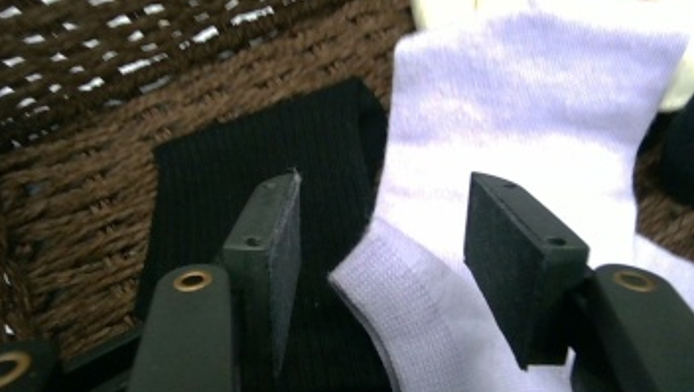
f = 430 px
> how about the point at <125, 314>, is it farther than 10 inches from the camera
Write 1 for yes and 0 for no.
0
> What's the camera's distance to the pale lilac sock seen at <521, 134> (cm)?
14.5 centimetres
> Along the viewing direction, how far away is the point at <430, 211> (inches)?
5.6 inches
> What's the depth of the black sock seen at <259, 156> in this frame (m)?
0.152 metres
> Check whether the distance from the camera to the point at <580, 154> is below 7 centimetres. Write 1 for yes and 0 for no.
0
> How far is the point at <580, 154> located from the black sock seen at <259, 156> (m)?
0.109 metres
